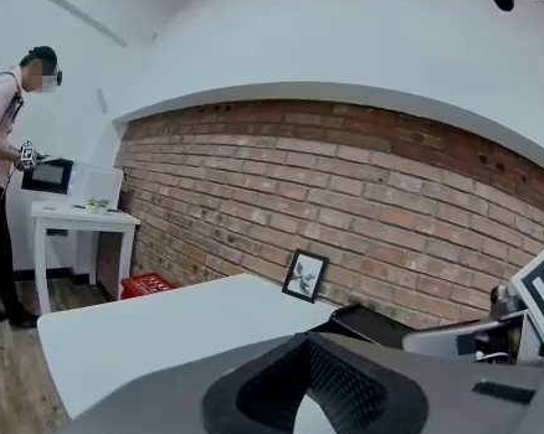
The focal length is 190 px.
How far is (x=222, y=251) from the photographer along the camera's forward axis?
29.56 inches

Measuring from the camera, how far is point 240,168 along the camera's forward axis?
773 mm

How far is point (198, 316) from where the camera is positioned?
13.22 inches

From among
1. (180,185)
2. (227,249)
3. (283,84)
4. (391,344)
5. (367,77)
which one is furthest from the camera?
(180,185)

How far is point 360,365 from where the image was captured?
0.061 m

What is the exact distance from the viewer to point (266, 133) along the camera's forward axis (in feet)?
2.440

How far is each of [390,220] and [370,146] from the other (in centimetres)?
25.7

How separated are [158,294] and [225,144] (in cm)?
67.5

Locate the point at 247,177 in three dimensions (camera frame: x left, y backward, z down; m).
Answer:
(0.097, -0.748, -0.155)

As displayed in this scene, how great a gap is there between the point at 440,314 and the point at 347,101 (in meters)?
0.768

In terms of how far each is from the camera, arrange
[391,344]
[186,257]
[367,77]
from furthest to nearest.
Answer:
[186,257]
[367,77]
[391,344]

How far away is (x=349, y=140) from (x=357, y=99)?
0.142 meters

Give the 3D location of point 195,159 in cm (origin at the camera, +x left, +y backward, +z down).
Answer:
(37.9, -90.5, -28.6)

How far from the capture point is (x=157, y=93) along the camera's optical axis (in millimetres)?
966

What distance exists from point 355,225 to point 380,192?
0.432 ft

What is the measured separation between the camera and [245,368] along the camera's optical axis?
0.223ft

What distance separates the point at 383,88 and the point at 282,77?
33.7cm

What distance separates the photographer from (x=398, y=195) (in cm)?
50.1

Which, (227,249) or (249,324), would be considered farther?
(227,249)

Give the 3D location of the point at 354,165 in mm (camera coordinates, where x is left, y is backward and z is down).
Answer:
(-268, -574, -176)

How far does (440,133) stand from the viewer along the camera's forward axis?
45.6cm

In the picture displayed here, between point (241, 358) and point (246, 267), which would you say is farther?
point (246, 267)
